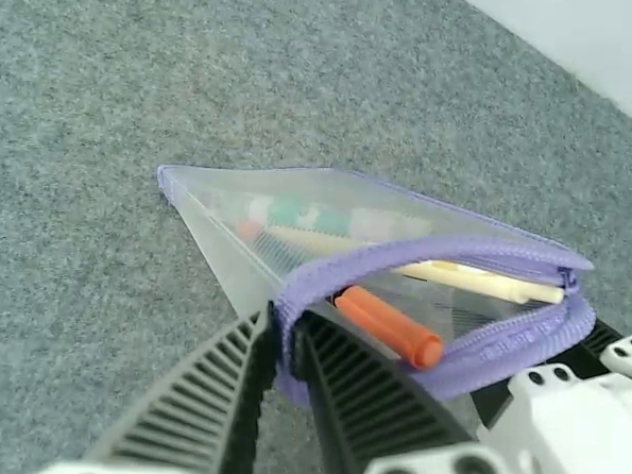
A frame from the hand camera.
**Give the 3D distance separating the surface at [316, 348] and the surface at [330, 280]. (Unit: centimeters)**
about 2 centimeters

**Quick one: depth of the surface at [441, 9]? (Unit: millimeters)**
about 419 millimeters

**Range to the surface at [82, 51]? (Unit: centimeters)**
about 30 centimeters

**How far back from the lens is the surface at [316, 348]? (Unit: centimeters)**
about 11 centimeters

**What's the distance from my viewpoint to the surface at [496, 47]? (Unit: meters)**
about 0.43 meters

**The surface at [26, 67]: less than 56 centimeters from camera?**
yes

